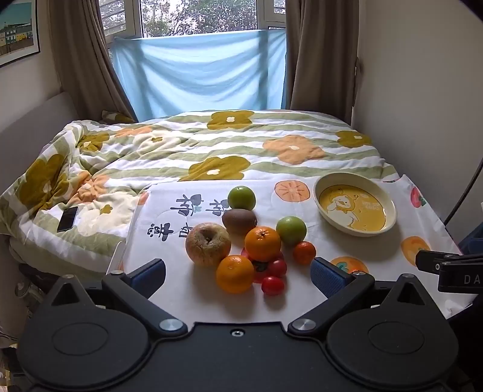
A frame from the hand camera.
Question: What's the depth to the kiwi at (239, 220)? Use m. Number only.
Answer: 0.408

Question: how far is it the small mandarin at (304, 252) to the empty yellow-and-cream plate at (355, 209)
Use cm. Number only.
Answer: 19.6

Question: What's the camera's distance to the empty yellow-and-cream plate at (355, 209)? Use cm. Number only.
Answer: 45.4

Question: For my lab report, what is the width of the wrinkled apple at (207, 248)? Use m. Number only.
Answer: 0.073

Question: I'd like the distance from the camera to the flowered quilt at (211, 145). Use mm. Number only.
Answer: 1082

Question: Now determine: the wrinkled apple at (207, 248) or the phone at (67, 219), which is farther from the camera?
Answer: phone

